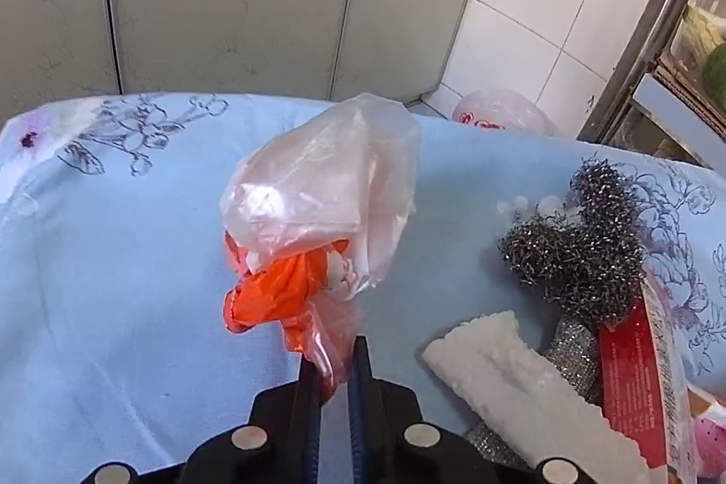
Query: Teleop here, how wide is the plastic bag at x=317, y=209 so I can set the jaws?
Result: approximately 4.5 centimetres
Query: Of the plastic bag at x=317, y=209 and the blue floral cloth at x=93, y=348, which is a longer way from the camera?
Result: the blue floral cloth
